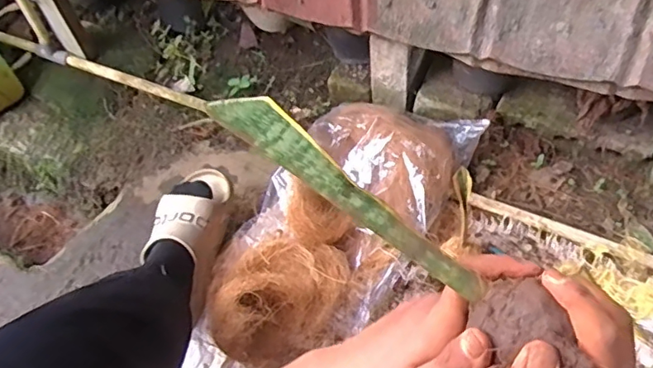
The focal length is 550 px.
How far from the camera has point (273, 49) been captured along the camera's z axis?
1319mm

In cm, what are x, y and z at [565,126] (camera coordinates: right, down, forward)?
(45.3, -10.9, 100.9)

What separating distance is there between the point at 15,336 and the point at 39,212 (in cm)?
82.3

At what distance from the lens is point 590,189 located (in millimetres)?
979

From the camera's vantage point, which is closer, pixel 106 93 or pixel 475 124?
pixel 475 124

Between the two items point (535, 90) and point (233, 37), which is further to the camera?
point (233, 37)

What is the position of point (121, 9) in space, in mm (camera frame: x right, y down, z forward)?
(-496, -425, 1384)

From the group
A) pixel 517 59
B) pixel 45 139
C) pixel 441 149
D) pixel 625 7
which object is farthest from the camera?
pixel 45 139

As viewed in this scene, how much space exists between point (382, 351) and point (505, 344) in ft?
0.282

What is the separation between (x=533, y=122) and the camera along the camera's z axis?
1.027 meters

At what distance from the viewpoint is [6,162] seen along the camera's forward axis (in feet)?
4.049

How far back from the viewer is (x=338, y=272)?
2.835ft

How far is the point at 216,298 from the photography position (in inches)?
30.89

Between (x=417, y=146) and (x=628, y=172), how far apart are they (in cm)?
41.6

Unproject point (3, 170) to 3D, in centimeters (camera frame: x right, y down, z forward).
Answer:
(-71.3, -2.8, 126.3)

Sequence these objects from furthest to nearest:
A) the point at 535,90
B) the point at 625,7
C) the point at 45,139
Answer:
the point at 45,139 → the point at 535,90 → the point at 625,7

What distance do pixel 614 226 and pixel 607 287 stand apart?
13.1 cm

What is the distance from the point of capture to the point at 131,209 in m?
1.051

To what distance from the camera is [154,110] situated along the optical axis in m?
1.211

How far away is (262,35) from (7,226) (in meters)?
0.719

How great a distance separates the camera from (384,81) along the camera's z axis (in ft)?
3.505

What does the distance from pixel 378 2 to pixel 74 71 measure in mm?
727

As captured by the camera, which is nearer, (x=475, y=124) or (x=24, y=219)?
(x=475, y=124)
